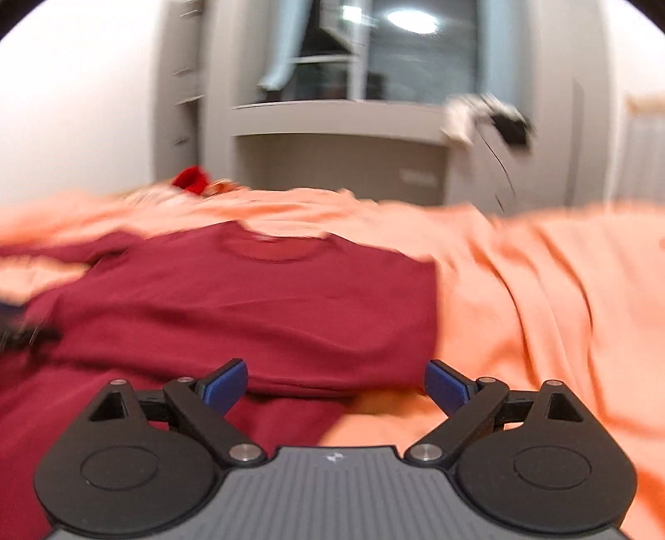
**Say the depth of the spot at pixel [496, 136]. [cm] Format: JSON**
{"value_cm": 134.7}

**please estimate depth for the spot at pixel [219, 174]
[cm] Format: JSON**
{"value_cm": 188.0}

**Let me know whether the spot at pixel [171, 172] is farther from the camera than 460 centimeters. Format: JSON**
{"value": false}

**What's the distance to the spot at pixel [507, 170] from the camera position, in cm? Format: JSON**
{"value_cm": 140.3}

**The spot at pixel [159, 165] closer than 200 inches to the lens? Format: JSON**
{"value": true}

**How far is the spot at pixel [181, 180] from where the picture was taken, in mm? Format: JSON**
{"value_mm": 1212}

